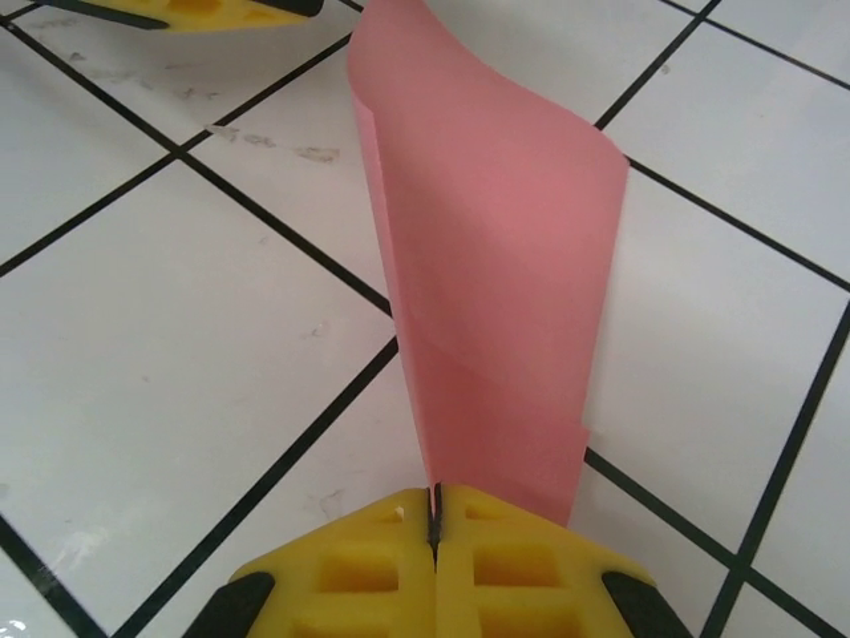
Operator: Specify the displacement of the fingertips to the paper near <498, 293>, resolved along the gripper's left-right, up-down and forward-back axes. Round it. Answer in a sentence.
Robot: Travel 2 centimeters to the right, 1 centimeter up and 7 centimeters forward.
